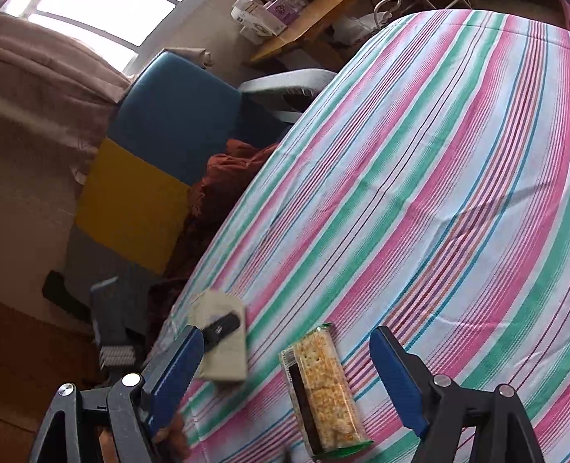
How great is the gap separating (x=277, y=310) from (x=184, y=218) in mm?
730

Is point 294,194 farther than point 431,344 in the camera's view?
Yes

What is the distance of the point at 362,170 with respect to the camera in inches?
9.54

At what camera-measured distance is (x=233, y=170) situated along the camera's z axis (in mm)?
414

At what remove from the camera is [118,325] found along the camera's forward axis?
6.32 inches

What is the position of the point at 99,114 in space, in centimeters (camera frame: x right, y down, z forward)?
(-73.3, -49.4, 72.6)

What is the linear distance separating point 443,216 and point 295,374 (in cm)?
16.8

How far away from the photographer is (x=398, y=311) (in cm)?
16.0

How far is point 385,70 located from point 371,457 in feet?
1.397

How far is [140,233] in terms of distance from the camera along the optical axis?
84.2 cm

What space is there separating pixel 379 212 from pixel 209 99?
77.4 cm

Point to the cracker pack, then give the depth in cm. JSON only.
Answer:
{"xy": [324, 390], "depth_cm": 15.3}

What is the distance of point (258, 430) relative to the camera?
19.0 cm

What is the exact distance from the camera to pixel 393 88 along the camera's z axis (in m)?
0.255

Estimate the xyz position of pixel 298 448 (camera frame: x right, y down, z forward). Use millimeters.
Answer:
(12, 181, 154)

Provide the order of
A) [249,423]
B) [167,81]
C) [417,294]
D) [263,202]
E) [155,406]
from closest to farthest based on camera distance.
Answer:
[155,406]
[417,294]
[249,423]
[263,202]
[167,81]

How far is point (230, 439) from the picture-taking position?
204 millimetres

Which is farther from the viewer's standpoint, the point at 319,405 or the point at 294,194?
the point at 294,194
